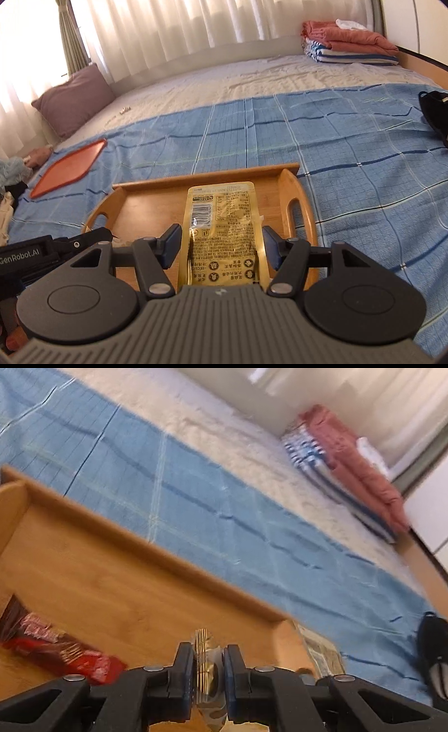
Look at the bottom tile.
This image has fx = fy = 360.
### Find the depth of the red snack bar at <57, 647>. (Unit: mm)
around 204mm

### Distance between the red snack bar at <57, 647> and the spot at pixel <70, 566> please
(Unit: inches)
around 3.6in

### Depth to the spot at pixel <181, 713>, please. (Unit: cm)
around 9.3cm

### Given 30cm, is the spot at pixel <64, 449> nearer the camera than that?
no

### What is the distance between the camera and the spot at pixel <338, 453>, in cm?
around 123.0cm

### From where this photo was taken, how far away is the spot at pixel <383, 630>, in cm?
around 63.8cm

